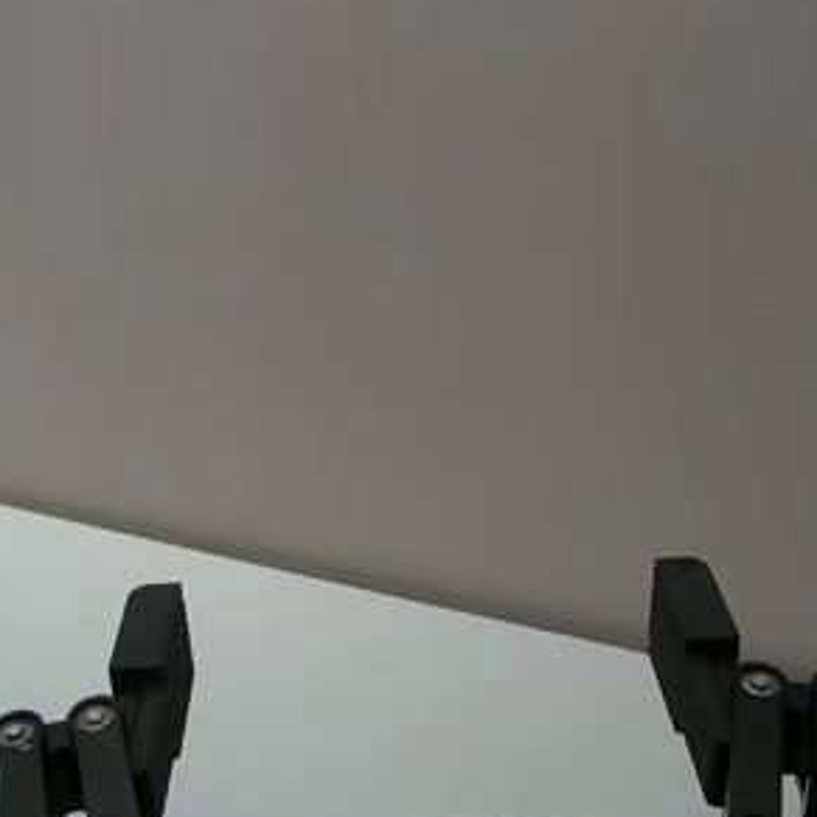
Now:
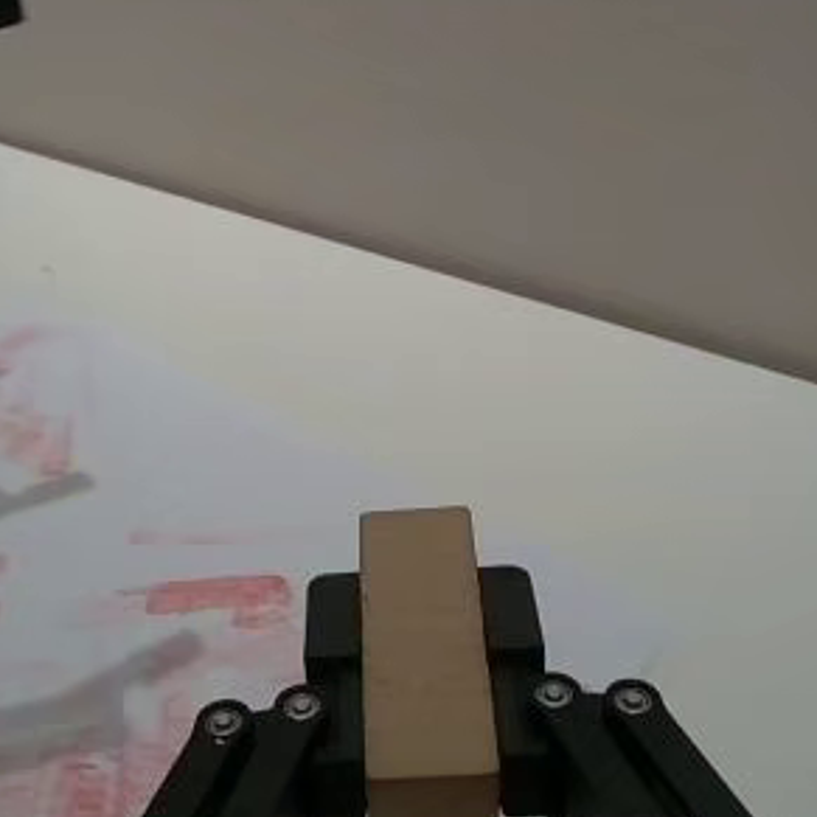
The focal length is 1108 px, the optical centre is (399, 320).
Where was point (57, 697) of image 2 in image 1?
out of view
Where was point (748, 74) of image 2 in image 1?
[339, 349]
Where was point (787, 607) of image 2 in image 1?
out of view
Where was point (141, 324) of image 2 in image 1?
out of view
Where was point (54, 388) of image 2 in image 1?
out of view
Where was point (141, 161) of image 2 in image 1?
out of view
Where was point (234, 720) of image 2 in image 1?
on the gripper
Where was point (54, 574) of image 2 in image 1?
out of view
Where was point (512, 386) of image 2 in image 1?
hidden
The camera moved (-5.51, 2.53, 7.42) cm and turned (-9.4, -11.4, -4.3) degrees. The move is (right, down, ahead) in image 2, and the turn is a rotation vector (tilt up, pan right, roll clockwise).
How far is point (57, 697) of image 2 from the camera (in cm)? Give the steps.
Match in image 1: out of view, so can't triangulate
Depth ≈ 28.3 cm
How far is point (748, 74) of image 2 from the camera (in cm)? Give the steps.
Match in image 1: (339, 349)
Lens distortion: small
With the camera's turn undone = (339, 349) rotated by (9.4, 11.4, 4.3) degrees = (566, 169)
Shift in x = 566 − 748 = -182 px
Pixels from centre = 566 − 399 = 167 px
Depth = (focal length × move right − pixels from centre × move ahead) / shift = (1108 × (-5.51) − 167 × 7.42) / (-182) = (-6105.08 − 1239.14) / (-182) = -7344.22 / (-182) = 40.4 cm
